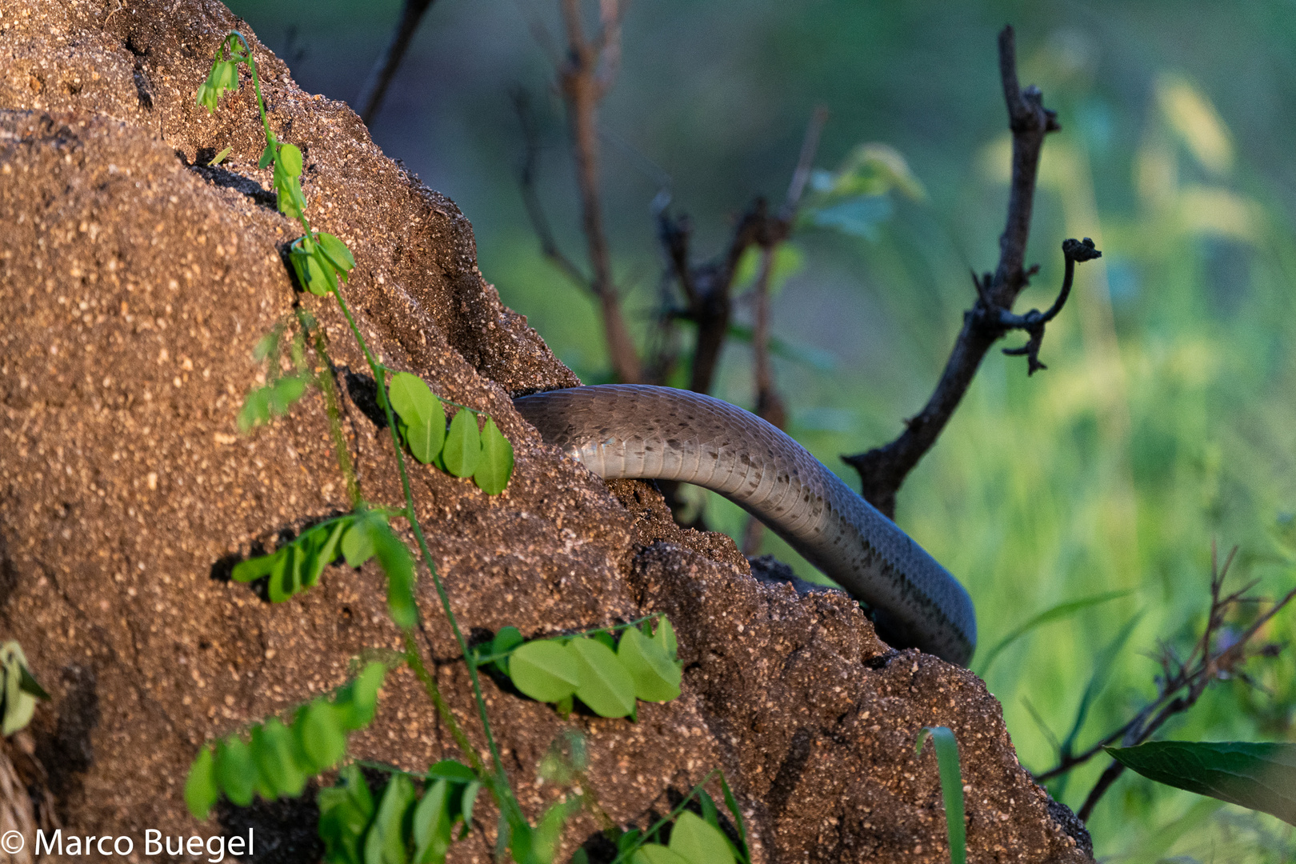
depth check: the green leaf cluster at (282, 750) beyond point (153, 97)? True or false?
False
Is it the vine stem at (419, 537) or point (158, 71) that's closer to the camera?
Going with the vine stem at (419, 537).
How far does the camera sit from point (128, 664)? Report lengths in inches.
31.1 inches, roughly.
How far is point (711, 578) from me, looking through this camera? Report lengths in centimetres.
Point (711, 578) sits about 93.4 centimetres away.
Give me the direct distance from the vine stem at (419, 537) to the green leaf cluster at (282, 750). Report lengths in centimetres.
That's roughly 13.7 centimetres.
